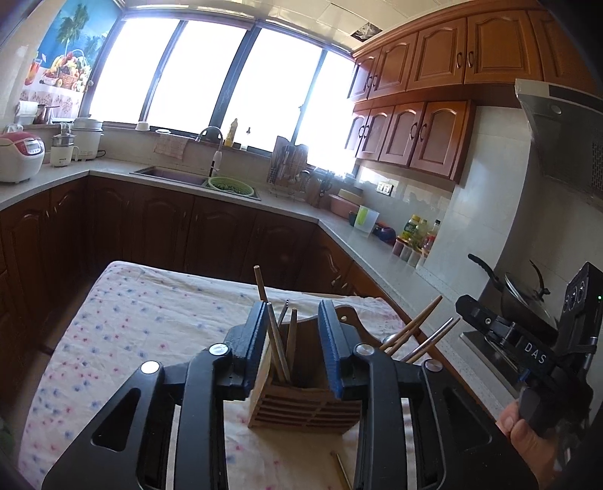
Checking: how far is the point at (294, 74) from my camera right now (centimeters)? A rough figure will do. roughly 160 centimeters
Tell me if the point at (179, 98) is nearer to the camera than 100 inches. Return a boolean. true
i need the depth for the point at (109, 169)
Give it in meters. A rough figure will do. roughly 1.01 meters
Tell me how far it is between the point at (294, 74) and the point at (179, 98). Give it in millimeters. roughly 989 millimeters
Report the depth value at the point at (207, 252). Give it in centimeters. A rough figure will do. roughly 129 centimeters
